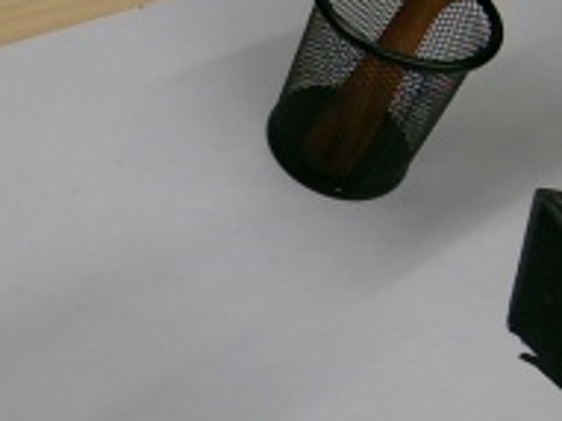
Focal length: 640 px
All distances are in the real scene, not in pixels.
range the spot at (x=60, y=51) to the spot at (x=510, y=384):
0.301m
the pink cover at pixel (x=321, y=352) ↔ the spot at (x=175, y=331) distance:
Pink cover not visible
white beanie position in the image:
No white beanie in this image
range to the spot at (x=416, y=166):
0.385m
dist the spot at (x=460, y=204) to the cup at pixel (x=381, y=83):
0.112m
